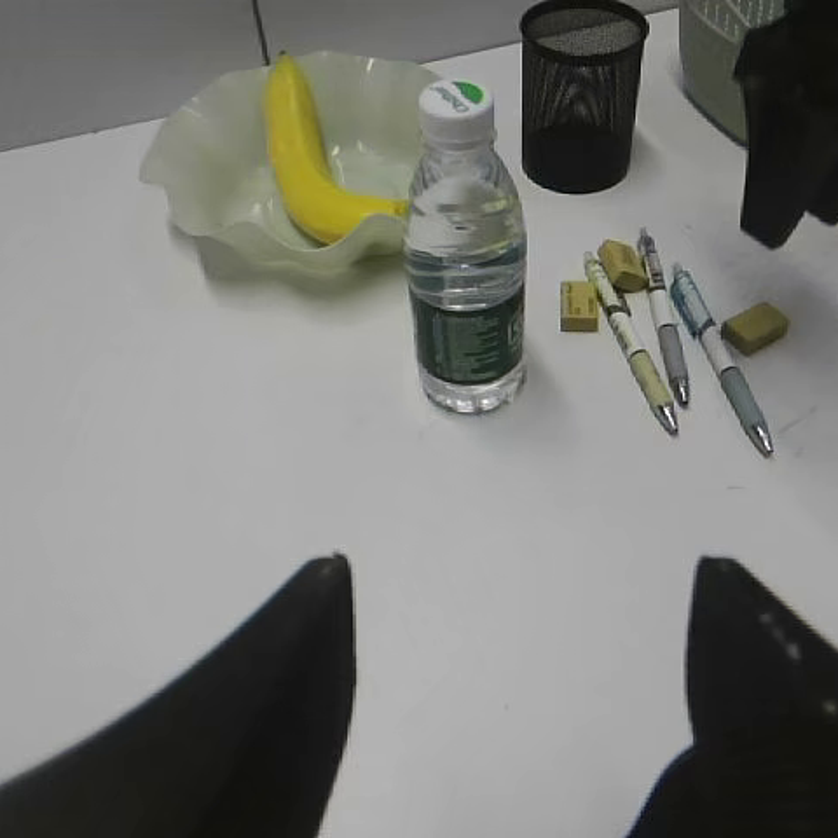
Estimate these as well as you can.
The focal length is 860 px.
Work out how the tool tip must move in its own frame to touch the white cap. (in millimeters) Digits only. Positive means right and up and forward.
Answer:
-22, 56, 260
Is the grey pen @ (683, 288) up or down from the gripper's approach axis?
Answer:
down
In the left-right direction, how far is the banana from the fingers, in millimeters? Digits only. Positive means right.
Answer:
-111
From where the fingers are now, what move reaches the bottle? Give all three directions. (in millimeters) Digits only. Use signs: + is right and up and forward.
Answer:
-19, 4, 271
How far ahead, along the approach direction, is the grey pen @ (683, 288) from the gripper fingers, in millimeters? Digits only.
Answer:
397
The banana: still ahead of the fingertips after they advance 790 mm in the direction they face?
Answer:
no
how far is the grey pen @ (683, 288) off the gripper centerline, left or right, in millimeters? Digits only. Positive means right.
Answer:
103
